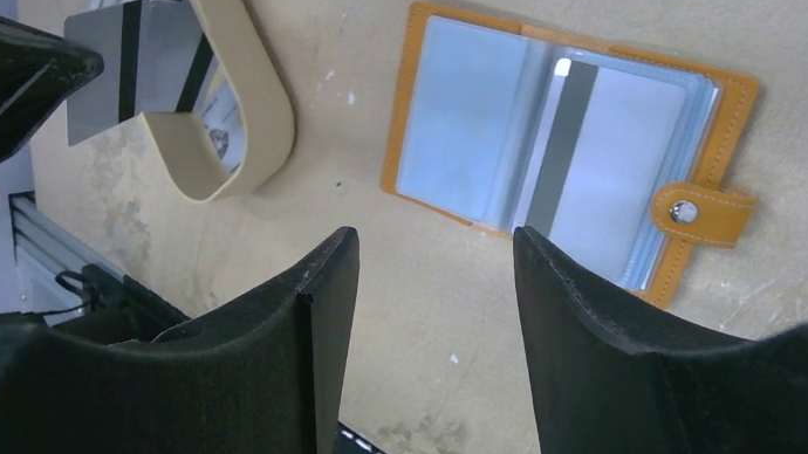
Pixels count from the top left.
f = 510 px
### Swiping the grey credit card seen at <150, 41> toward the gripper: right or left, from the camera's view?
Right

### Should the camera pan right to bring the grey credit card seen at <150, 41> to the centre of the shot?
No

